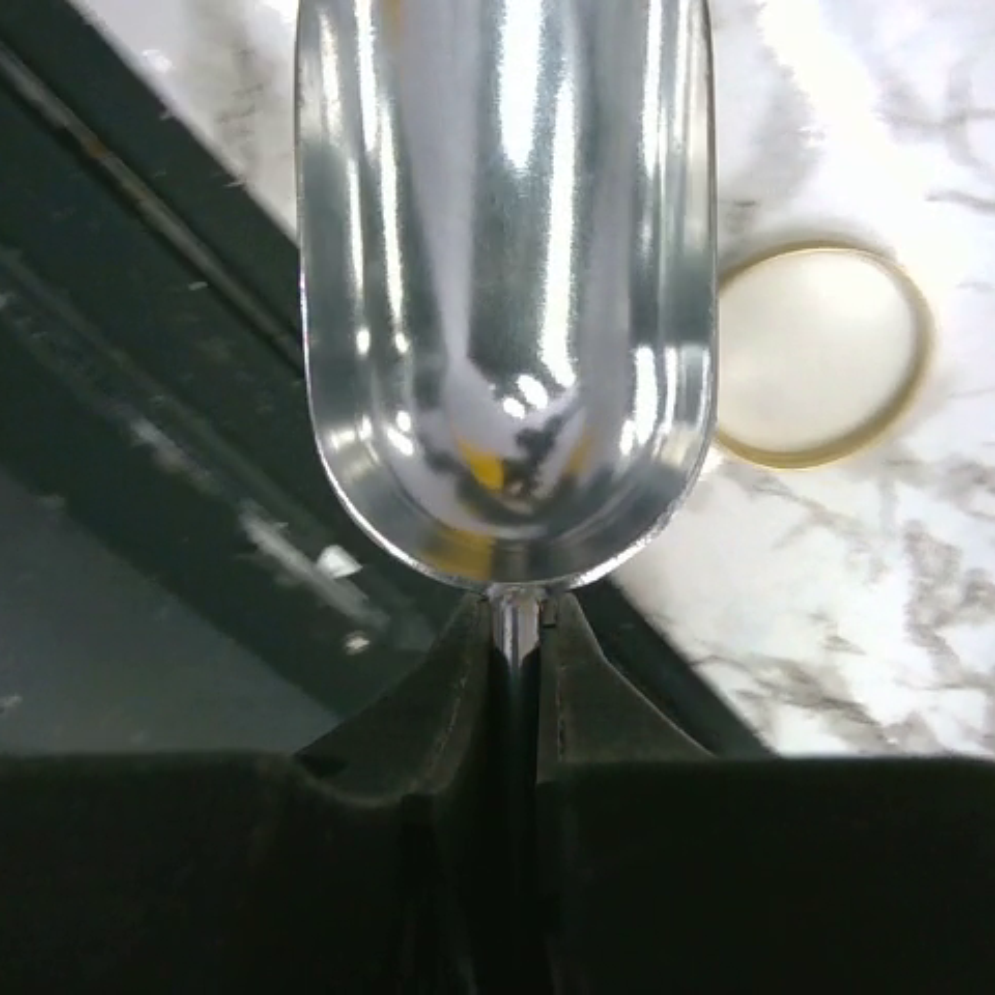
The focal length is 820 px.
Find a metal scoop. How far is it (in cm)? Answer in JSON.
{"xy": [504, 156], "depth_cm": 10.5}
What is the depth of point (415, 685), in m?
0.10
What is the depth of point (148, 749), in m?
0.42
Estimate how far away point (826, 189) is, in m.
0.26
